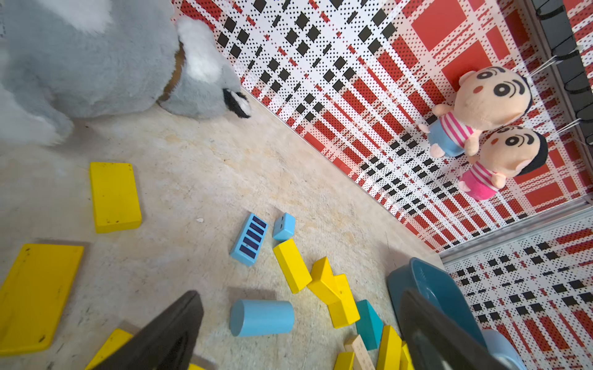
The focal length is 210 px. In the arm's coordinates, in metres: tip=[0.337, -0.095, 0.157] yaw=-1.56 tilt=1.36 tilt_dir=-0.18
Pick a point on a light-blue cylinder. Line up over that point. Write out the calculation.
Light-blue cylinder: pixel (258, 318)
Where the gripper would land: (184, 355)
Offset right in the image ≈ 0.049 m
Offset up in the image ≈ 0.028 m
Image right, in the arm's axes = (cos(yaw), sin(yaw)) = (cos(-1.56), sin(-1.56)) = (0.011, -1.000)
Image up, in the arm's axes = (-sin(yaw), cos(yaw)) = (1.000, 0.011)
Move = offset right × image right + offset up × image up = 0.049 × (0.011, -1.000) + 0.028 × (1.000, 0.011) = (0.029, -0.049) m
Target = tip + move = (0.337, -0.095) + (0.029, -0.049) = (0.366, -0.144) m
Distance to move = √(0.029² + (-0.049)²) = 0.057 m
Already lined up (within 0.02 m)? 0.057 ≥ 0.02, so no
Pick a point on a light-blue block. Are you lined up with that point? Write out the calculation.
Light-blue block: pixel (248, 245)
Where the gripper would land: (184, 355)
Offset right in the image ≈ 0.030 m
Offset up in the image ≈ 0.099 m
Image right, in the arm's axes = (cos(yaw), sin(yaw)) = (cos(-1.56), sin(-1.56)) = (0.011, -1.000)
Image up, in the arm's axes = (-sin(yaw), cos(yaw)) = (1.000, 0.011)
Move = offset right × image right + offset up × image up = 0.030 × (0.011, -1.000) + 0.099 × (1.000, 0.011) = (0.099, -0.029) m
Target = tip + move = (0.337, -0.095) + (0.099, -0.029) = (0.436, -0.124) m
Distance to move = √(0.099² + (-0.029)²) = 0.103 m
Lined up (within 0.02 m)? 0.103 ≥ 0.02, so no
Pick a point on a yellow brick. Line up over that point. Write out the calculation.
Yellow brick: pixel (324, 287)
Where the gripper would land: (184, 355)
Offset right in the image ≈ 0.148 m
Offset up in the image ≈ 0.081 m
Image right, in the arm's axes = (cos(yaw), sin(yaw)) = (cos(-1.56), sin(-1.56)) = (0.011, -1.000)
Image up, in the arm's axes = (-sin(yaw), cos(yaw)) = (1.000, 0.011)
Move = offset right × image right + offset up × image up = 0.148 × (0.011, -1.000) + 0.081 × (1.000, 0.011) = (0.083, -0.147) m
Target = tip + move = (0.337, -0.095) + (0.083, -0.147) = (0.420, -0.242) m
Distance to move = √(0.083² + (-0.147)²) = 0.169 m
Already lined up (within 0.02 m)? 0.169 ≥ 0.02, so no
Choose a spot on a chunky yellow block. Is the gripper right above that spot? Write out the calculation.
Chunky yellow block: pixel (116, 204)
Where the gripper would land: (184, 355)
Offset right in the image ≈ -0.100 m
Offset up in the image ≈ 0.087 m
Image right, in the arm's axes = (cos(yaw), sin(yaw)) = (cos(-1.56), sin(-1.56)) = (0.011, -1.000)
Image up, in the arm's axes = (-sin(yaw), cos(yaw)) = (1.000, 0.011)
Move = offset right × image right + offset up × image up = -0.100 × (0.011, -1.000) + 0.087 × (1.000, 0.011) = (0.086, 0.101) m
Target = tip + move = (0.337, -0.095) + (0.086, 0.101) = (0.423, 0.006) m
Distance to move = √(0.086² + 0.101²) = 0.133 m
Lined up (within 0.02 m)? 0.133 ≥ 0.02, so no
